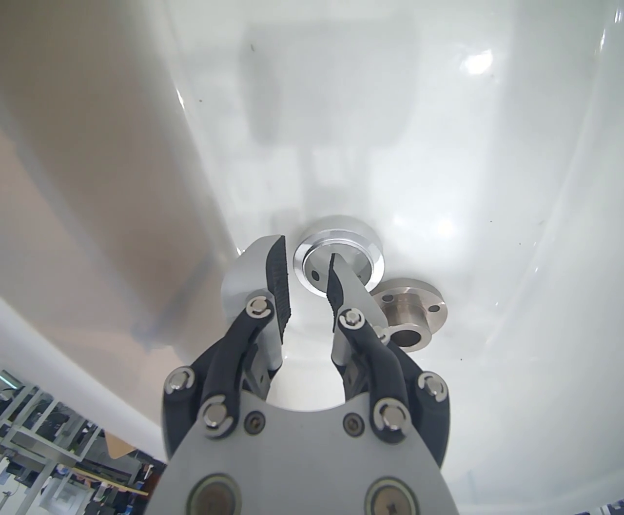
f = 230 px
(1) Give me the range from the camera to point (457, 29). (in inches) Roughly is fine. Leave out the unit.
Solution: 3
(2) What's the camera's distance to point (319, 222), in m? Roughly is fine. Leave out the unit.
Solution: 0.14
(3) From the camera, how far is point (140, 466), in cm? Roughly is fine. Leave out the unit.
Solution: 266
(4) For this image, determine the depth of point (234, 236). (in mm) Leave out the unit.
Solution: 144
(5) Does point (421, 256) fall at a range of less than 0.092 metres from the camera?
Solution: Nope.
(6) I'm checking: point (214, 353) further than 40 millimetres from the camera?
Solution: Yep.
